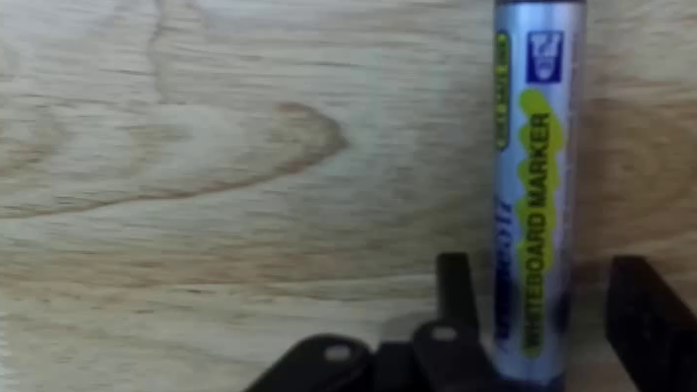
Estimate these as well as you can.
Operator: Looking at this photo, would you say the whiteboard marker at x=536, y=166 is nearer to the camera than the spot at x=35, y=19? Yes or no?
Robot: yes
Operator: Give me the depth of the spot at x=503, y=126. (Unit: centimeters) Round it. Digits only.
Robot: 15
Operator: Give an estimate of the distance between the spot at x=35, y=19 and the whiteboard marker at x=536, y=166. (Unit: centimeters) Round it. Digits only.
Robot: 14
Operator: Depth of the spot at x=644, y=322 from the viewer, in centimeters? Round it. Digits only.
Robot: 14
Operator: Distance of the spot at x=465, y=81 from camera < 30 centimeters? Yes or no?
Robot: yes
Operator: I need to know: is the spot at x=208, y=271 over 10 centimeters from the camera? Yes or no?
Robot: yes
